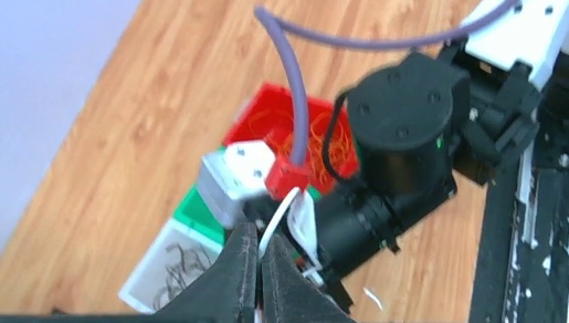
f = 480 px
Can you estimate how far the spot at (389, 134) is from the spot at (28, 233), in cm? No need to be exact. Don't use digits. seventy-one centimetres
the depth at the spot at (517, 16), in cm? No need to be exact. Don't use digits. thirty-two centimetres
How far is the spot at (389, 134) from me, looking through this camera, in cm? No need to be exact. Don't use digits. twenty-six centimetres
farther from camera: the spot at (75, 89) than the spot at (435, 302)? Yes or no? yes
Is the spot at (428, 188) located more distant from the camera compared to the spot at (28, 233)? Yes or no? no
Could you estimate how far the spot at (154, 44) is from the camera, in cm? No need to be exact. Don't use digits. ninety-two centimetres
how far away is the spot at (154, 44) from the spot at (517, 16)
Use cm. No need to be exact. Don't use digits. seventy-three centimetres
